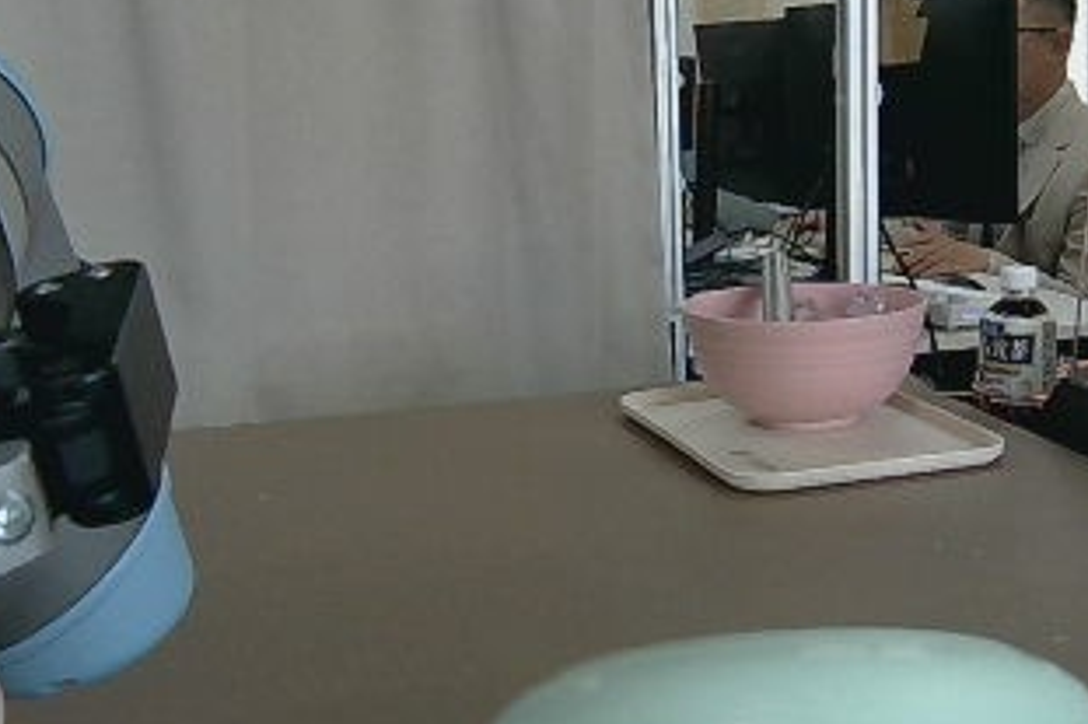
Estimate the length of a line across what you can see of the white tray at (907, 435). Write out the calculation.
True span ≈ 25.8 cm
Edges: (658, 435), (1000, 446)
Apparent span = √((1000 − 658)² + (446 − 435)²) = 342 px
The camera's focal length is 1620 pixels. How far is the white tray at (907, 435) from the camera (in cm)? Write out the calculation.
Distance = focal length × true span / apparent span = 1620 × 25.8 / 342 = 122.2 cm
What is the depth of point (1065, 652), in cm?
81.0
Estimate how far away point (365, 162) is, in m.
1.942
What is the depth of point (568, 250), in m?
2.004
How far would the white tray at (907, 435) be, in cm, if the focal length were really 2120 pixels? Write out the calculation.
Distance = focal length × true span / apparent span = 2120 × 25.8 / 342 = 159.9 cm
